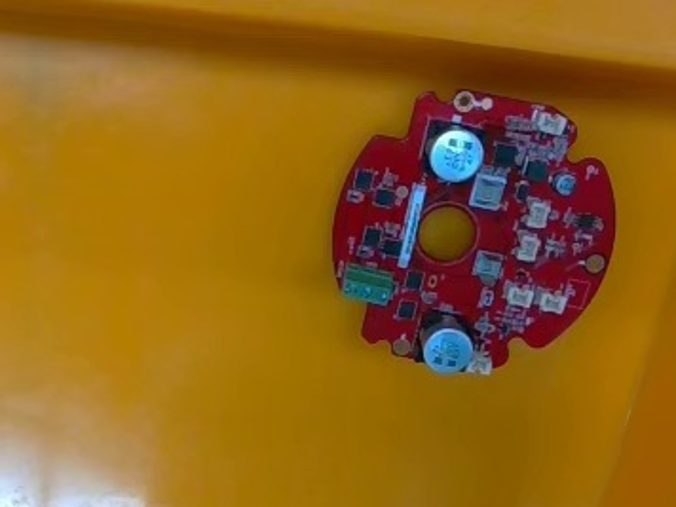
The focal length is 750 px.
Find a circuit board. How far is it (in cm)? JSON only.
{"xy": [542, 240], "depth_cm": 24.3}
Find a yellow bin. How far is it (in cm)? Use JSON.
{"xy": [101, 88], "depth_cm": 23.2}
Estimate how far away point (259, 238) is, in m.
0.252
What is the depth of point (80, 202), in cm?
24.5
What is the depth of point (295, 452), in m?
0.283
